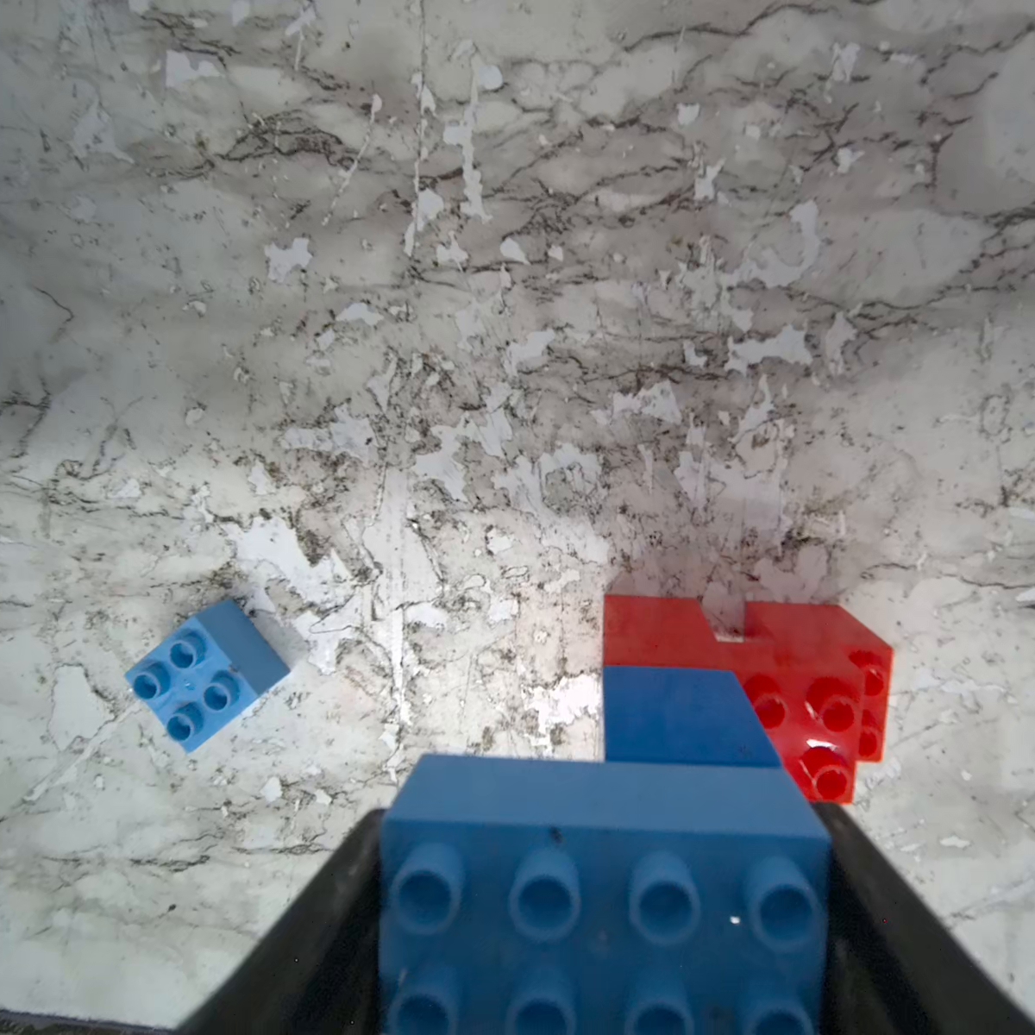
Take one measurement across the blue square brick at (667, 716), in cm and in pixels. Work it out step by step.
True span: about 3.0 cm
Edges: (604, 712), (759, 722)
Span in the image = sqrt((759 - 604)^2 + (722 - 712)^2) = 155 px
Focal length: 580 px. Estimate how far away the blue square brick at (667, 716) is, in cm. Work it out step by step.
Distance from the camera = focal length * true span / span in the image = 580 * 3.0 / 155 = 11.2 cm
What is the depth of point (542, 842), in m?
0.070
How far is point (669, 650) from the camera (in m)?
0.147
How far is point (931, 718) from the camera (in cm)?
19.6
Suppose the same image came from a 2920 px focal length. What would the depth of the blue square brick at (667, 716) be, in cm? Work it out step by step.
Distance from the camera = focal length * true span / span in the image = 2920 * 3.0 / 155 = 56.5 cm
